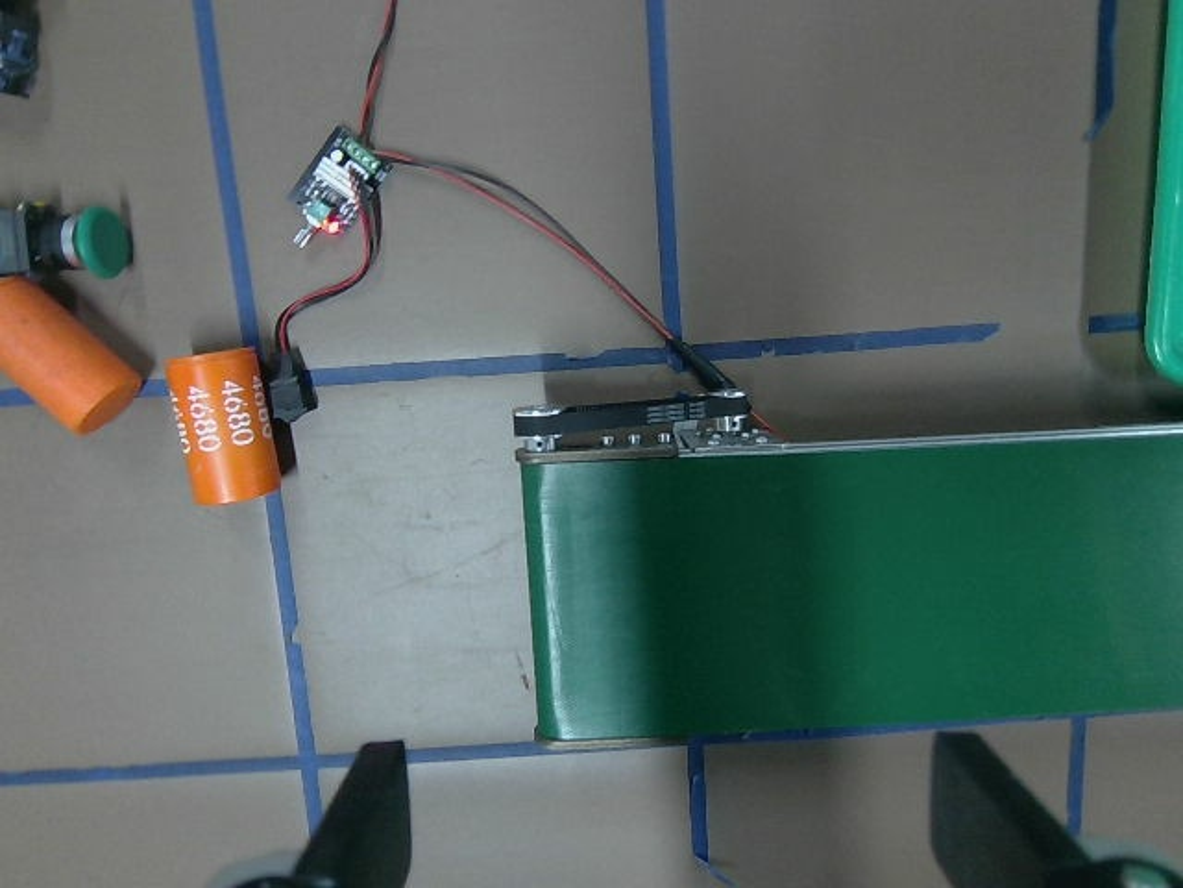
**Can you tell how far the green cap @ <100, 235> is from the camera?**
45.1 cm

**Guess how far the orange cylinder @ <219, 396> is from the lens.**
44.8 cm

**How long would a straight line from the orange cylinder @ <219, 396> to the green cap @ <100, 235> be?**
10.7 cm

